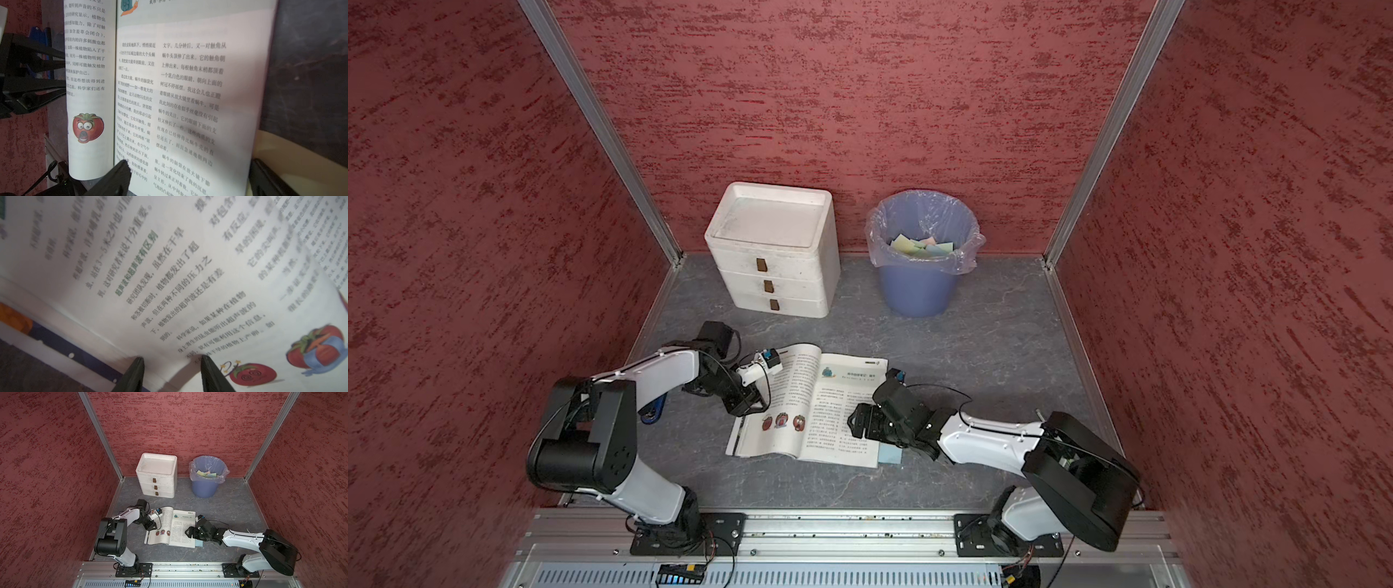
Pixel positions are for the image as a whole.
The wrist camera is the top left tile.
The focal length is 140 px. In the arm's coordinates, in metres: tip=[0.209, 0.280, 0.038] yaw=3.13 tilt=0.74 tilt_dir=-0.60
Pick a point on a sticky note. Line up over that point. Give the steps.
Sticky note: at (313, 159)
Spot straight below the gripper: (205, 154)
Offset right in the picture ≈ 0.066 m
Offset up in the picture ≈ 0.015 m, ignoring height (the point only appears below the landing spot because of the viewpoint)
Picture right, in the arm's axes = (cos(yaw), sin(yaw)) = (cos(3.13), sin(3.13)) = (-1.000, 0.012)
Picture up, in the arm's axes = (-sin(yaw), cos(yaw)) = (-0.012, -1.000)
Move = offset right * picture right + offset up * picture up = 0.066 * (-1.000, 0.012) + 0.015 * (-0.012, -1.000) = (-0.066, -0.014) m
Target = tip + move = (0.209, 0.280) + (-0.066, -0.014) = (0.143, 0.266) m
Distance to move = sqrt((-0.066)^2 + (-0.014)^2) = 0.067 m
Already lined up (within 0.02 m)? 0.067 >= 0.02, so no
